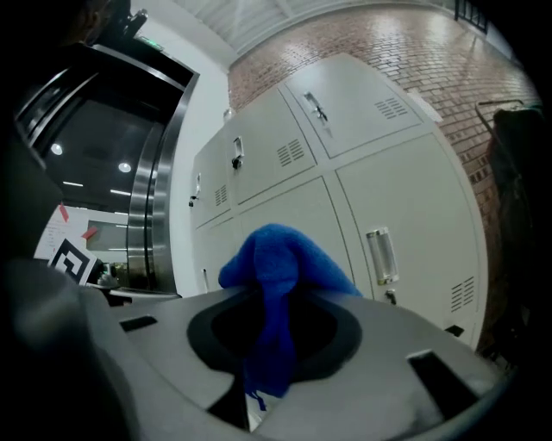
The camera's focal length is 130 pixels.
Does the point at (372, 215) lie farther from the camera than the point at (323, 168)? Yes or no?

No

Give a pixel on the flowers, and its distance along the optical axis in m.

No flowers in this image

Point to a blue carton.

Not in the image

